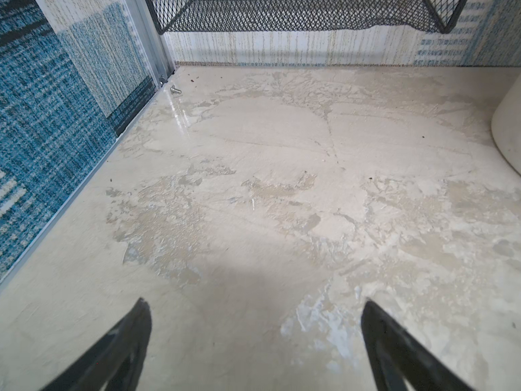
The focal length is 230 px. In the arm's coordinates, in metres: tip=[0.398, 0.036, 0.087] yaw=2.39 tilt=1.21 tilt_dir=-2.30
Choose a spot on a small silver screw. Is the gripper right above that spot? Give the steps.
Small silver screw: pixel (175, 90)
Where the gripper would land: (261, 345)
Offset right in the picture ~ -0.123 m
Offset up in the picture ~ 0.312 m
Picture right, in the arm's axes = (cos(yaw), sin(yaw)) = (cos(2.39), sin(2.39)) = (-0.731, 0.683)
Picture up, in the arm's axes = (-sin(yaw), cos(yaw)) = (-0.683, -0.731)
Move = offset right * picture right + offset up * picture up = -0.123 * (-0.731, 0.683) + 0.312 * (-0.683, -0.731) = (-0.123, -0.312) m
Target = tip + move = (0.398, 0.036) + (-0.123, -0.312) = (0.275, -0.276) m
Distance to move = sqrt((-0.123)**2 + (-0.312)**2) = 0.335 m
Lined up (within 0.02 m)? 0.335 >= 0.02, so no
